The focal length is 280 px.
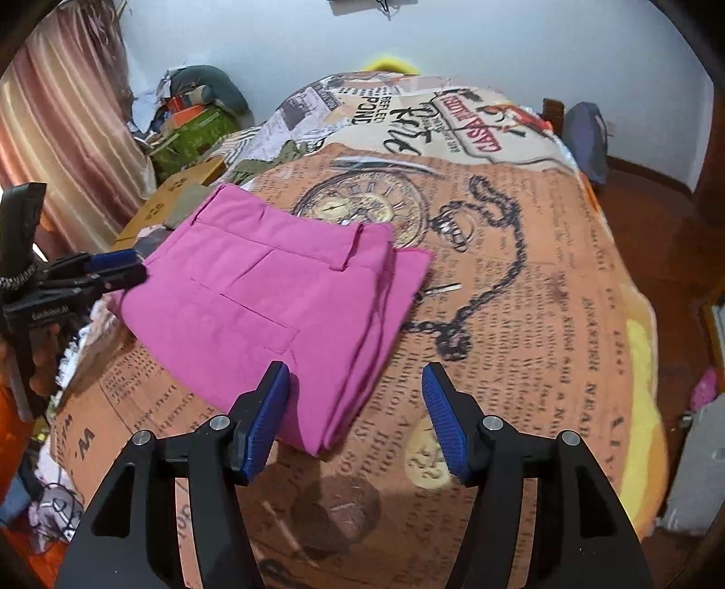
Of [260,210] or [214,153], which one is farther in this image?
[214,153]

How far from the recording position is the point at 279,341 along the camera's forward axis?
0.476ft

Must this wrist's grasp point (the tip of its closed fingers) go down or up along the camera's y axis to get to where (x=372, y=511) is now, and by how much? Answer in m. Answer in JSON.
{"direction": "down", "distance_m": 0.056}

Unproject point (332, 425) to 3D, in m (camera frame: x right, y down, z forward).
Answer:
(-0.010, 0.056, 0.116)

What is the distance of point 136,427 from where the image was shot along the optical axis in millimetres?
107

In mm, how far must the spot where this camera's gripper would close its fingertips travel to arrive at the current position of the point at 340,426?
25

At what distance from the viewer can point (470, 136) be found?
34.9 centimetres

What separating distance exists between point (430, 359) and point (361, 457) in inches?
2.82

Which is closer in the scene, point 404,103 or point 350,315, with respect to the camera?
point 350,315

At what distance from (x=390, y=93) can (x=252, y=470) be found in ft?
2.35

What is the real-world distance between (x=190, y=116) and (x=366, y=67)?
1.03 metres

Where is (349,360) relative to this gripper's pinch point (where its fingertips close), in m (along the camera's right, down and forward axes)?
(-0.003, -0.006, 0.009)

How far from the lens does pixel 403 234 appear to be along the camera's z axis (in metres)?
0.24

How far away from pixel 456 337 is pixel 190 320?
0.17 meters

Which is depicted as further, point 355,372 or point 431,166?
point 431,166

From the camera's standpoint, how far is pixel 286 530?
0.273ft

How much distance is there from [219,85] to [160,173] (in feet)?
2.22

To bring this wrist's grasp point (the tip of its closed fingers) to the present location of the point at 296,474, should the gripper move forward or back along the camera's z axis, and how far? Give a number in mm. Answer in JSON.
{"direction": "back", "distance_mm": 26}

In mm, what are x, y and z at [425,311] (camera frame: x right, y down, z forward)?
(49, 7, 189)

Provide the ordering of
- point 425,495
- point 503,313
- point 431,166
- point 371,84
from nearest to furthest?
point 425,495 < point 503,313 < point 431,166 < point 371,84

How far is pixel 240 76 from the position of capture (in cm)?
118.6

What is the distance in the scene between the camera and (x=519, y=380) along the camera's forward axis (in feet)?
0.47

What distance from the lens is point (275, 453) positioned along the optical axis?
10.9 centimetres

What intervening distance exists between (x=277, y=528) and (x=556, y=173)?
16.05 inches

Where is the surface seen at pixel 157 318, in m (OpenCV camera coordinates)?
(-0.136, 0.012, 0.159)

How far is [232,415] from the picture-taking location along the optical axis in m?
0.08

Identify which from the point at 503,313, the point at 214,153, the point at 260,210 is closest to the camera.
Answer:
the point at 503,313
